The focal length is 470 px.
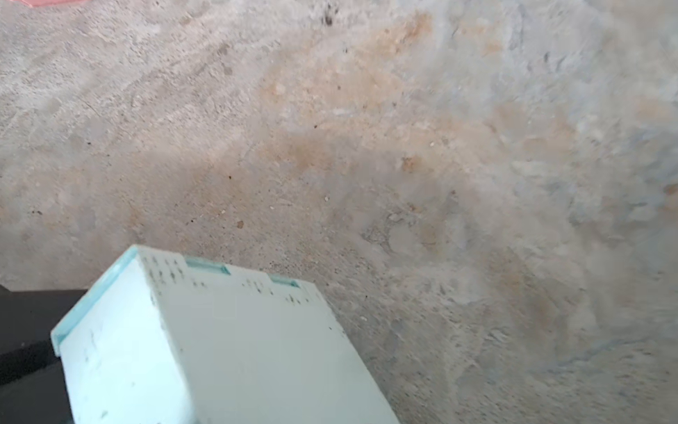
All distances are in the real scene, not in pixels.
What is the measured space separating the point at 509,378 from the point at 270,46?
182 millimetres

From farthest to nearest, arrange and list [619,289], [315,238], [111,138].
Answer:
1. [111,138]
2. [315,238]
3. [619,289]

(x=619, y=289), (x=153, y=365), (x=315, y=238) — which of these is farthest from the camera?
(x=315, y=238)

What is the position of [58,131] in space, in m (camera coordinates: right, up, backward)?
(-0.183, 0.049, -0.276)

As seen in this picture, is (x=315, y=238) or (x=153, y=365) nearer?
(x=153, y=365)

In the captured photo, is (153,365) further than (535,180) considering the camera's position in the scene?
No

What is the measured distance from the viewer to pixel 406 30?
0.756ft

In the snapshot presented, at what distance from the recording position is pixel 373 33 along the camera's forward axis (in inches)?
9.21

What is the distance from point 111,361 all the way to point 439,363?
13.8cm

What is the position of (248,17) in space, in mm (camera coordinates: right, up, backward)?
(-52, 101, -253)

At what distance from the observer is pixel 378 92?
9.03 inches

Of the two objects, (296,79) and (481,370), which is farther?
(296,79)

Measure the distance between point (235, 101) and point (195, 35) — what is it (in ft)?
0.166

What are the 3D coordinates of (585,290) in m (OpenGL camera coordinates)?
(0.091, -0.027, -0.200)

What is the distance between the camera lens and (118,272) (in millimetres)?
117

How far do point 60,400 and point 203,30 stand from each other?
0.664 feet

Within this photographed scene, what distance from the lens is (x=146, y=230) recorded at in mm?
250

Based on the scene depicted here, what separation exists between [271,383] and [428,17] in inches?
6.88

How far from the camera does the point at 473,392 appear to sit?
203 millimetres

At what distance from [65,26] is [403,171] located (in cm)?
24.7

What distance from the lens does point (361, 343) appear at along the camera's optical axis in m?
0.215

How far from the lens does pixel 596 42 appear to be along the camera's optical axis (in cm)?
21.1

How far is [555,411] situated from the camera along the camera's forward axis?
19.6 centimetres
